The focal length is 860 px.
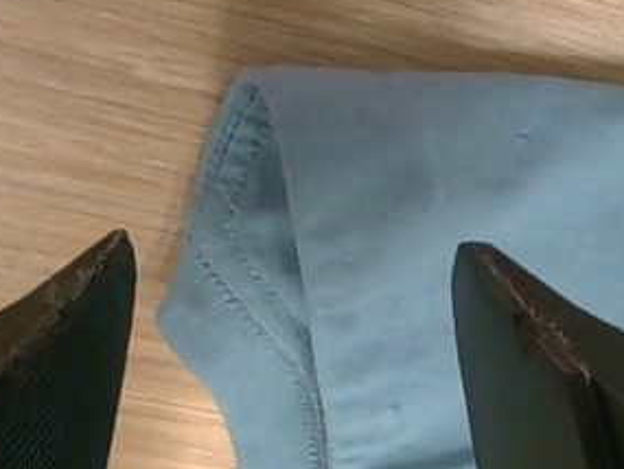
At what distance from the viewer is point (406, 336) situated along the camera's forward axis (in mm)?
199

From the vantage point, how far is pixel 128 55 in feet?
0.556

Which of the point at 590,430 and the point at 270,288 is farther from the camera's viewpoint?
the point at 270,288

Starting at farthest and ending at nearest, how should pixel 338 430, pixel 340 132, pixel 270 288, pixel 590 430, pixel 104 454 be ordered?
pixel 338 430 → pixel 270 288 → pixel 340 132 → pixel 104 454 → pixel 590 430

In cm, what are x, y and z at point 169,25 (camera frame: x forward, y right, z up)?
(16.7, -2.8, 4.1)

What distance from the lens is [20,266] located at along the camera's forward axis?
0.630 feet

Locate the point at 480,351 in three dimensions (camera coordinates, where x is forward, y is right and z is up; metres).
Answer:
(0.130, 0.025, -0.017)

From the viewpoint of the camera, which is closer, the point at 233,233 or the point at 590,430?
the point at 590,430

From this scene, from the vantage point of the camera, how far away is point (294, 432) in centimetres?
21.8

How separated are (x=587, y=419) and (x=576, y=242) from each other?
11.5cm

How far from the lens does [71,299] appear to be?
113 mm

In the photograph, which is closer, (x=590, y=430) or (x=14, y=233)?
(x=590, y=430)

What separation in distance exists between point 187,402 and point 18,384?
0.128m

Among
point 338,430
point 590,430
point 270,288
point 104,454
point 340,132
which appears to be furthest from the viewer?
point 338,430

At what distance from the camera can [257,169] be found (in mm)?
180

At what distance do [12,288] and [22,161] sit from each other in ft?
0.105

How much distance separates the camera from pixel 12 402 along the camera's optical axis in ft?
0.286

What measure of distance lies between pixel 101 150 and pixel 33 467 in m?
0.096

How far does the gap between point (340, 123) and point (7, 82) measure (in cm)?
6.7

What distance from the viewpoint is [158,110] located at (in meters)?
0.176

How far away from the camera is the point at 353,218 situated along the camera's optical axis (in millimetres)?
181

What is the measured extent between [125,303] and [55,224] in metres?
0.055

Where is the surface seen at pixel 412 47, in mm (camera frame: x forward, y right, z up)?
(172, 20, 38)
